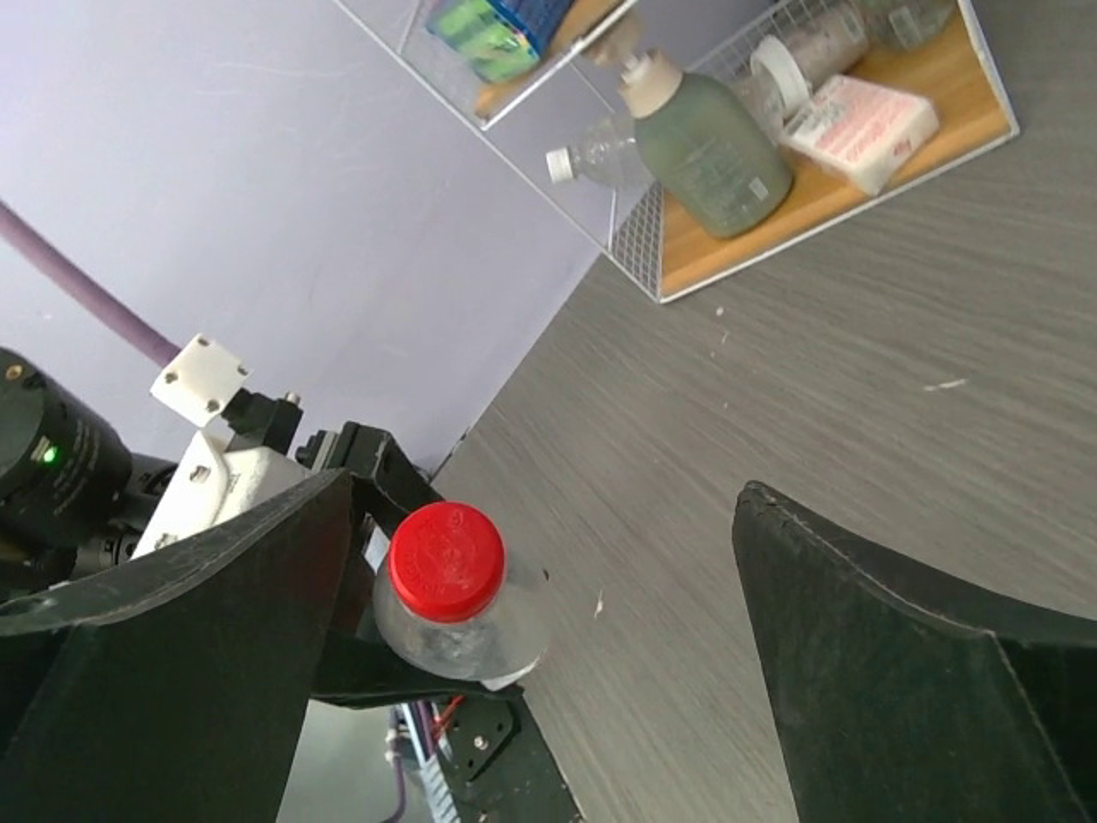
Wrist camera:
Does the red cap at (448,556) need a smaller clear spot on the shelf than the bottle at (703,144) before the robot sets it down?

yes

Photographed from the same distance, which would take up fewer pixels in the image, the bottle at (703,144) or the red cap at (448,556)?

the red cap

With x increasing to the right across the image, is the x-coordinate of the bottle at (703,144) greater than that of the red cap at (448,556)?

yes

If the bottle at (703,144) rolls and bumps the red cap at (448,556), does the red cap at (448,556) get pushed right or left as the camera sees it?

left

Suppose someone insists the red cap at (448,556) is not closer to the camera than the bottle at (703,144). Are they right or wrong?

wrong

